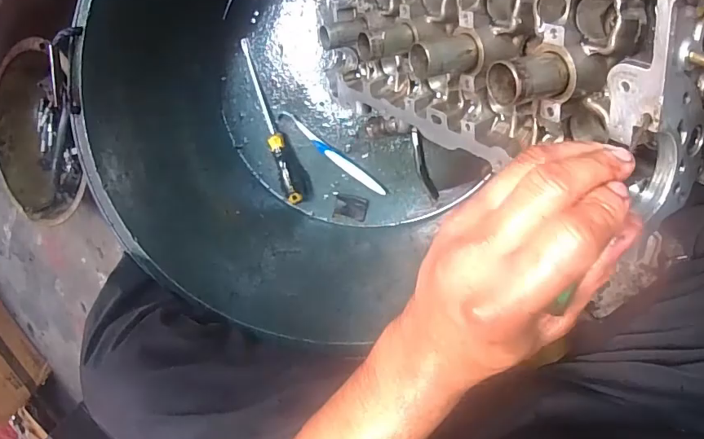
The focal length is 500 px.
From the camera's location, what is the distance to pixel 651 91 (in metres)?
0.216

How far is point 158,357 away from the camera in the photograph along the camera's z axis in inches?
15.70

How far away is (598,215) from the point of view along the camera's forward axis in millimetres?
181

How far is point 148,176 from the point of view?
0.606 m

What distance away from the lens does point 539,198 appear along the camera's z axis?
0.191 meters

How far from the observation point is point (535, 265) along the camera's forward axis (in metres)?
0.178

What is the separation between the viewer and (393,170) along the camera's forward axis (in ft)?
2.256

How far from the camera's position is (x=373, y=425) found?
267 mm

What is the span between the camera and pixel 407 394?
25.6 cm
